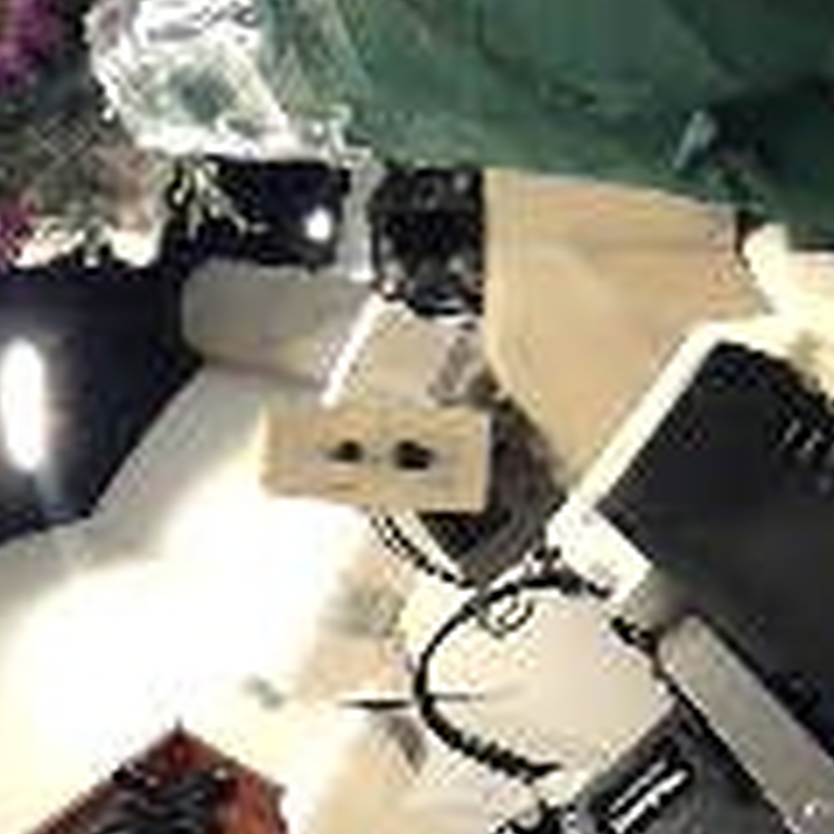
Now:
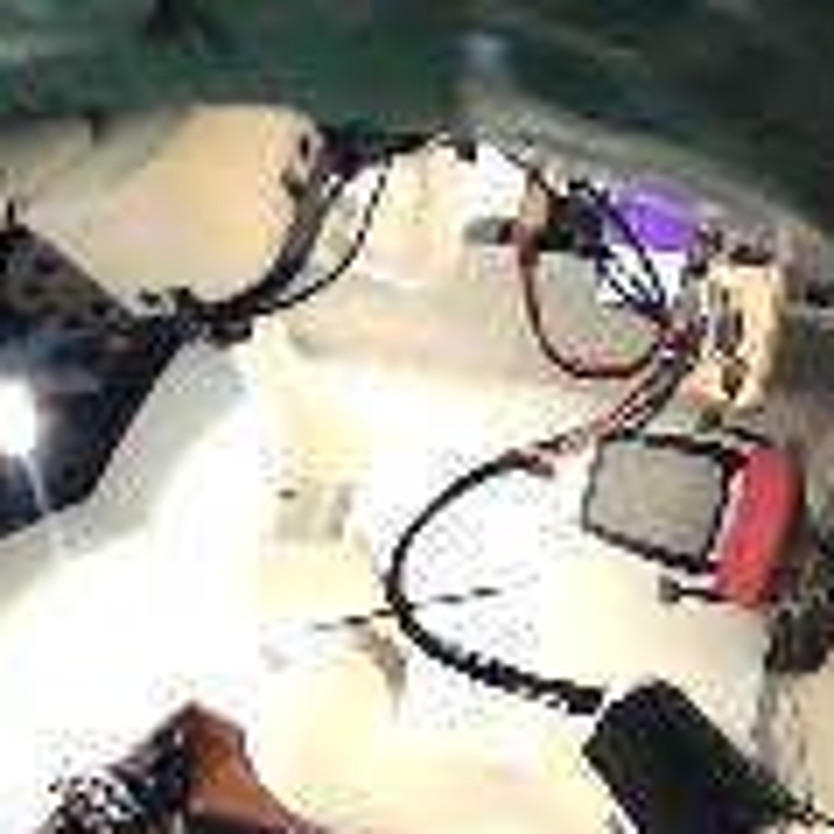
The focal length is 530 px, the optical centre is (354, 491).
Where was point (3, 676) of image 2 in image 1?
out of view
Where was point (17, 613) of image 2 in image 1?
[15, 623]
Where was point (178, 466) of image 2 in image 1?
[188, 493]
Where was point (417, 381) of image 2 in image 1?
hidden
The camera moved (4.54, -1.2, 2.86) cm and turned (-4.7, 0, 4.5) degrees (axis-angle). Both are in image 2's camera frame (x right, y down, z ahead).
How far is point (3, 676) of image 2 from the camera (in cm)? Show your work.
Same point in image 1: out of view, so can't triangulate
Estimated depth ~ 201.2 cm
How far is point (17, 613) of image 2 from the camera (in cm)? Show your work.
Same point in image 1: (15, 623)
Lens distortion: too large to triangulate
Estimated depth ~ 237.4 cm
